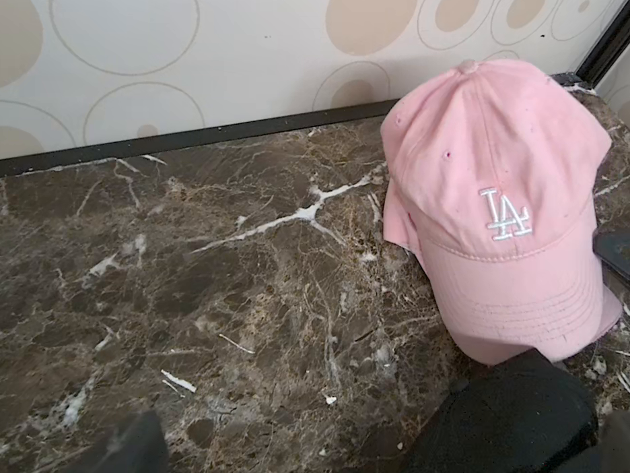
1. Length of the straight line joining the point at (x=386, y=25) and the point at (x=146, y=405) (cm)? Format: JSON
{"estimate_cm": 38.8}
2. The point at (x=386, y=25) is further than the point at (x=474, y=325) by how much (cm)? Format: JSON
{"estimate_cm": 12.0}
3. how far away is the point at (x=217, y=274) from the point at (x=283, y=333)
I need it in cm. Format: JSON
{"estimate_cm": 6.9}
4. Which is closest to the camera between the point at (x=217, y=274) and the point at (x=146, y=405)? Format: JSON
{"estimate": "point at (x=146, y=405)"}
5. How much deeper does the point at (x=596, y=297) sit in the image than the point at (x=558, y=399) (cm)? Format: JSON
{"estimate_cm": 4.9}
